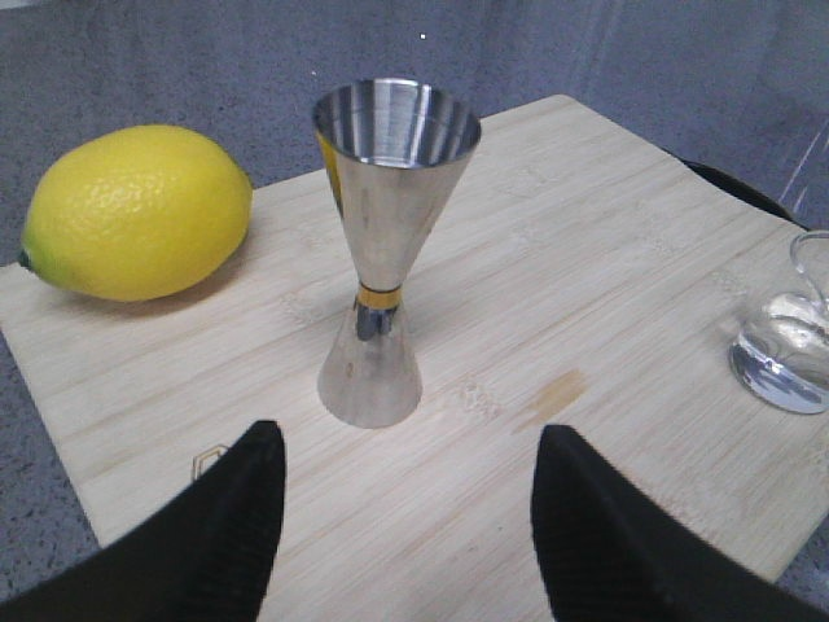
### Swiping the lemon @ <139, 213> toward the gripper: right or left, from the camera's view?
right

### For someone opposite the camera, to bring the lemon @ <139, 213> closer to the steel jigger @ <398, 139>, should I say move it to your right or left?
left

